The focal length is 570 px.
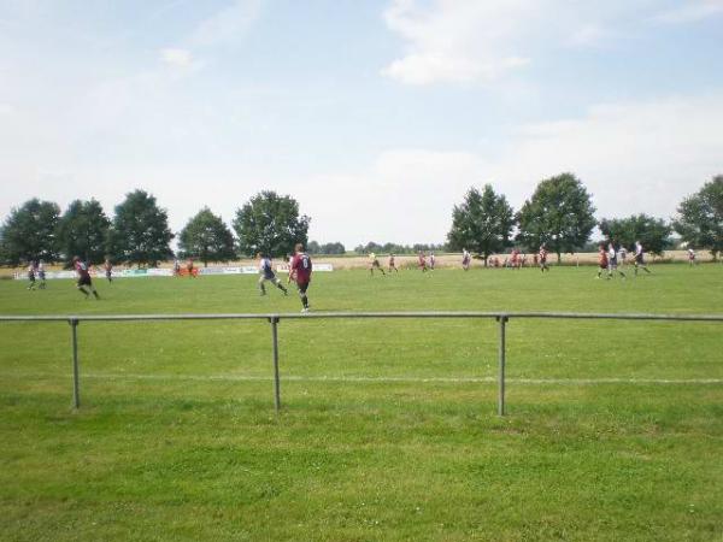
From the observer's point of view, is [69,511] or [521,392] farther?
[521,392]

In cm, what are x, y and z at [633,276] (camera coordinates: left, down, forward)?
(-1809, 36, 3797)

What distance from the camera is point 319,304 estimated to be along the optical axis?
22.0 meters

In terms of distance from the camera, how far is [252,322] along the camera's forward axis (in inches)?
655

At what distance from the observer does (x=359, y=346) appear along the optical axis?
11.9 metres

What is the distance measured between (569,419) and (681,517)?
2263 millimetres

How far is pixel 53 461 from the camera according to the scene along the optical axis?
19.0 ft

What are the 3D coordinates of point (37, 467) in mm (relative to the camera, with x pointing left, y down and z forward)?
(3202, 1950, 5645)

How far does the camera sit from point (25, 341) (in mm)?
14039

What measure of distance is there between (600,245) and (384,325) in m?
24.5

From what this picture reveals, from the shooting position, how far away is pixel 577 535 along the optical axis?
411cm

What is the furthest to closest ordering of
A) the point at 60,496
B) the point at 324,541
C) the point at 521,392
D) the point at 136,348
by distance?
the point at 136,348 → the point at 521,392 → the point at 60,496 → the point at 324,541

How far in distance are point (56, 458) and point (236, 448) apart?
1845 mm

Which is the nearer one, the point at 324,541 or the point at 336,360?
the point at 324,541

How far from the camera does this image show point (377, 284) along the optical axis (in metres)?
34.5

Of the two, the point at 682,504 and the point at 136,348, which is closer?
the point at 682,504

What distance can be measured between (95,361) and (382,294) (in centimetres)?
1601

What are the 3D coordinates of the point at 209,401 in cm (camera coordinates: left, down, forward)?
(208, 178, 777)

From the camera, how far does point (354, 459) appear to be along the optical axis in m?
5.64

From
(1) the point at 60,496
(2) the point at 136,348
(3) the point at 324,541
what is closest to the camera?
(3) the point at 324,541

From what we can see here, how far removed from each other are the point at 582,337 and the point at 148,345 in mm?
9605

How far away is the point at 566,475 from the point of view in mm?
5141

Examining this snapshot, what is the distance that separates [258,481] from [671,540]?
3.34m
